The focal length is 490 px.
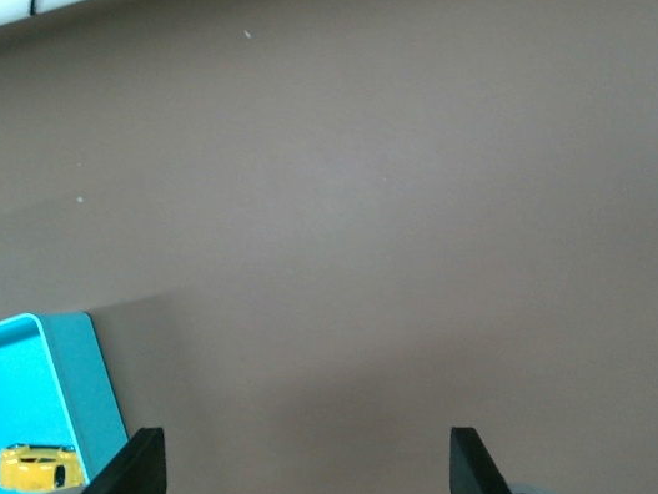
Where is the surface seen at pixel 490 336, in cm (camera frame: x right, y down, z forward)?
(18.6, 10.3, 55.3)

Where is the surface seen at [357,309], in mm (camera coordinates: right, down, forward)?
(34, 74, 565)

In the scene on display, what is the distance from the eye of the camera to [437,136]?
558 millimetres

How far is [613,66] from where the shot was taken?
54.3 cm

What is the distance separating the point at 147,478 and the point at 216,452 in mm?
484

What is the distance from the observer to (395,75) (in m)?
0.562

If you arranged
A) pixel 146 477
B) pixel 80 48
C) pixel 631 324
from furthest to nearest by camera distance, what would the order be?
pixel 80 48 → pixel 631 324 → pixel 146 477

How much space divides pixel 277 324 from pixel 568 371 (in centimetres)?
34.1

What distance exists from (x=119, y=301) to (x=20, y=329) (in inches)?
4.61

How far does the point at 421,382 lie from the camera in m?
0.559

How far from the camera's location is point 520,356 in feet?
1.805

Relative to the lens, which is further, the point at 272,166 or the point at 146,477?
the point at 272,166

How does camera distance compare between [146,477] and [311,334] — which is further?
[311,334]

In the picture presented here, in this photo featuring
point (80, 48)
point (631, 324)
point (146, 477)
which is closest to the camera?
point (146, 477)

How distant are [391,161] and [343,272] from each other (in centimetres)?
14.0

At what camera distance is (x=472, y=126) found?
1.821 feet

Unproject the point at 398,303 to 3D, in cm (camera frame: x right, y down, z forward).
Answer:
(8.1, 6.6, 56.1)

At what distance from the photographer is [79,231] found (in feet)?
1.940

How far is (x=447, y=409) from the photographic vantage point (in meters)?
0.556

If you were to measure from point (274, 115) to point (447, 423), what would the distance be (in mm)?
414

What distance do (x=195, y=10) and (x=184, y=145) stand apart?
16.1cm

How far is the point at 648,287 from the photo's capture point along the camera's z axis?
0.539 metres
